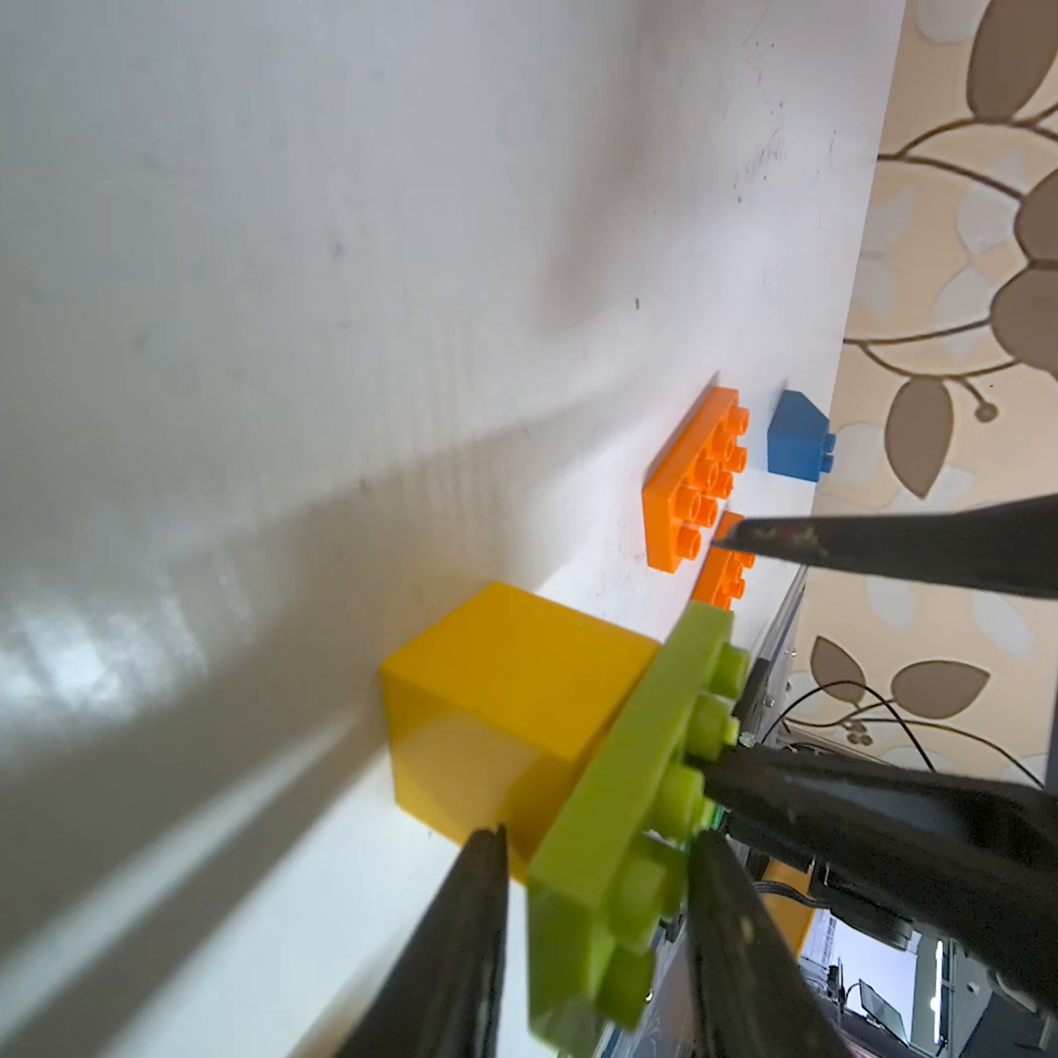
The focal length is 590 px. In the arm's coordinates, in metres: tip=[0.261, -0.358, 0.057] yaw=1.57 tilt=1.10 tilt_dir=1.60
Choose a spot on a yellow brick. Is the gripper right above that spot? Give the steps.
Yellow brick: pixel (509, 689)
Where the gripper would land: (454, 791)
Error right in the image: about 0.004 m
Error up in the image: about 0.024 m
Image right, in the arm's axes = (cos(yaw), sin(yaw)) = (cos(1.57), sin(1.57)) = (0.001, 1.000)
Image up, in the arm's axes = (-sin(yaw), cos(yaw)) = (-1.000, 0.001)
Move = error right * image right + error up * image up = 0.004 * (0.001, 1.000) + 0.024 * (-1.000, 0.001) = (-0.024, 0.004) m
Goal = tip + move = (0.261, -0.358) + (-0.024, 0.004) = (0.237, -0.354) m
Length of the move = sqrt((-0.024)^2 + 0.004^2) = 0.024 m
Lined up (within 0.02 m)? 0.024 >= 0.02, so no
